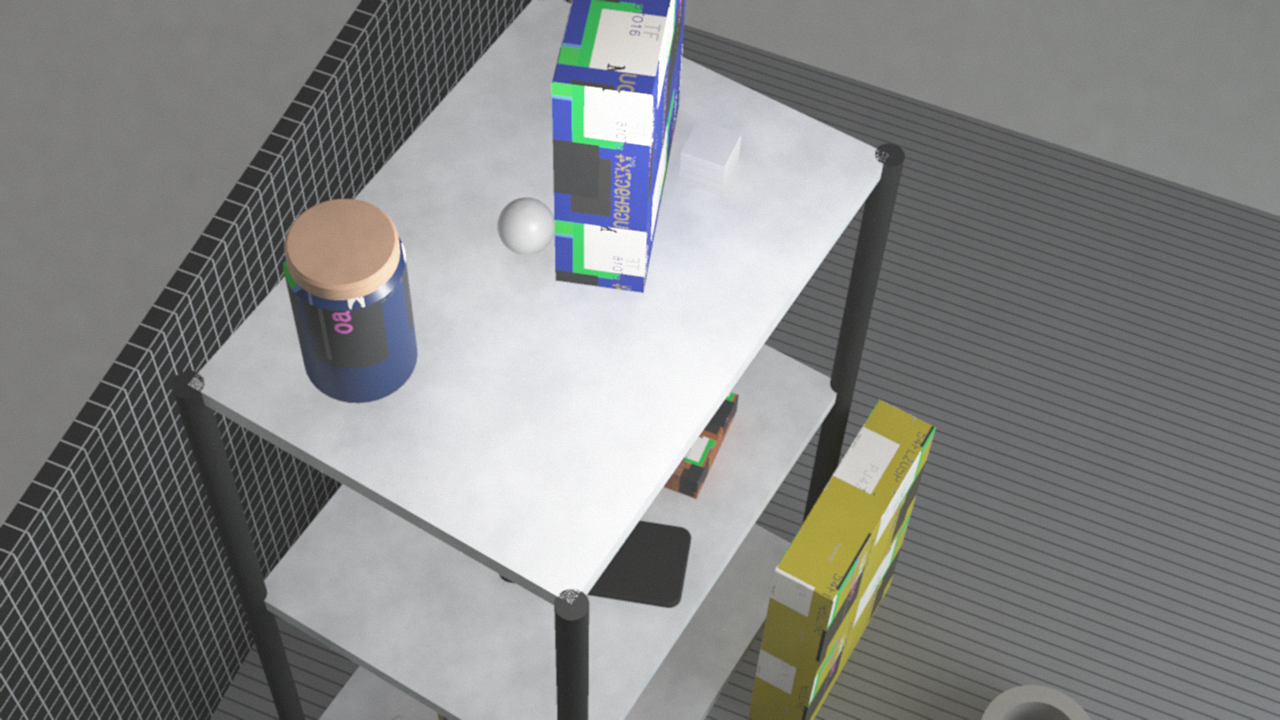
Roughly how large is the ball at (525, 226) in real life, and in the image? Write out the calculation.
Actual size ≈ 3.9 cm
Endpoints: (525, 197), (525, 254)
Size in pixels = 254 − 197 = 57 px
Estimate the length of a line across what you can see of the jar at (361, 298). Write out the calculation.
Actual size ≈ 7.4 cm
Endpoints: (293, 312), (409, 289)
Size in pixels = √((409 − 293)² + (312 − 289)²) = 118 px
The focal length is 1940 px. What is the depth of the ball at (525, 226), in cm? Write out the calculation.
Distance = focal length × actual size / size in pixels = 1940 × 3.9 / 57 = 132.7 cm
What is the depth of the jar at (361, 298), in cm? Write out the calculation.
Distance = focal length × actual size / size in pixels = 1940 × 7.4 / 118 = 121.7 cm
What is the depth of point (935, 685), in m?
1.86
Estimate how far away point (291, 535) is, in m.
1.86
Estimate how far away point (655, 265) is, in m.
1.35
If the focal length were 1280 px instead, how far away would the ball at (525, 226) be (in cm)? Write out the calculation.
Distance = focal length × actual size / size in pixels = 1280 × 3.9 / 57 = 87.6 cm
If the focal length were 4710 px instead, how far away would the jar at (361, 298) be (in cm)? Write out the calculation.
Distance = focal length × actual size / size in pixels = 4710 × 7.4 / 118 = 295.4 cm
